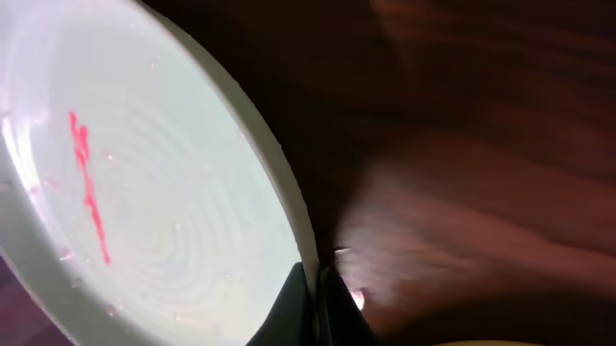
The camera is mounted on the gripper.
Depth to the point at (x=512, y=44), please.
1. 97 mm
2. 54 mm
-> 1. 97 mm
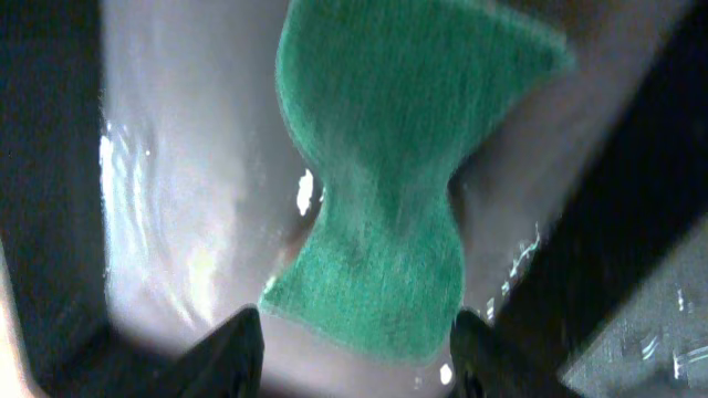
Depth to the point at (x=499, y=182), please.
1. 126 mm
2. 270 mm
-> 1. 126 mm
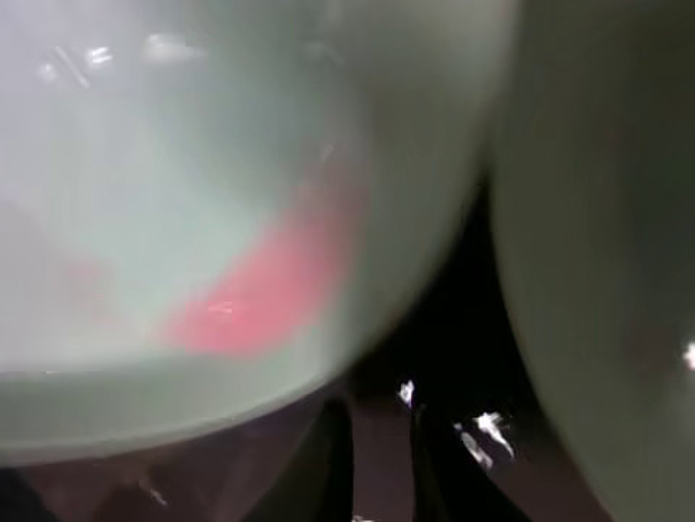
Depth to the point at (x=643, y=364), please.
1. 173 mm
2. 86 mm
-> 2. 86 mm
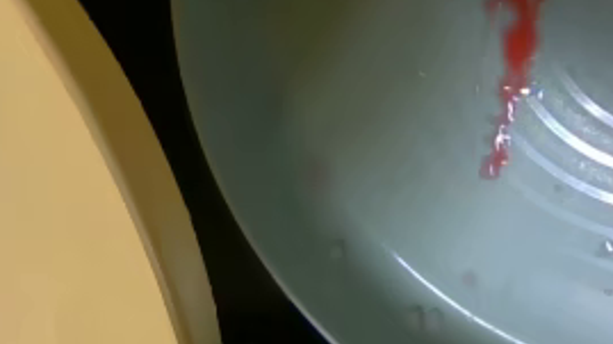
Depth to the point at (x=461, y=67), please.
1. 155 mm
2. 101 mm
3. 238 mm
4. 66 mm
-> 1. 155 mm
